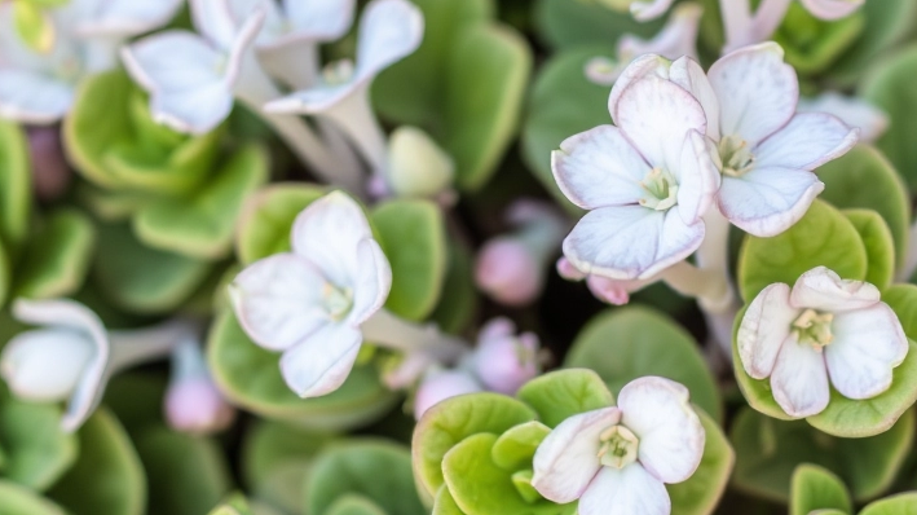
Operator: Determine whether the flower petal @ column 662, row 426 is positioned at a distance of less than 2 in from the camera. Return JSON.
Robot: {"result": false}
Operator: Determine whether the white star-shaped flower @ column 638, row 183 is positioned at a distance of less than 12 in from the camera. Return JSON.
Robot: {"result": true}
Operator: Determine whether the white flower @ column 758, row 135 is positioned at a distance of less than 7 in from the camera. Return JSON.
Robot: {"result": true}
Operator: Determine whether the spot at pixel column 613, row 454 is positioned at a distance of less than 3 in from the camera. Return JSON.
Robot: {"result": false}
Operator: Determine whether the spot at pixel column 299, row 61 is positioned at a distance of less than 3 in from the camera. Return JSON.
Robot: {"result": false}
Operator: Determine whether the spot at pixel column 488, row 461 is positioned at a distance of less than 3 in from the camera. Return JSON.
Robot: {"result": false}
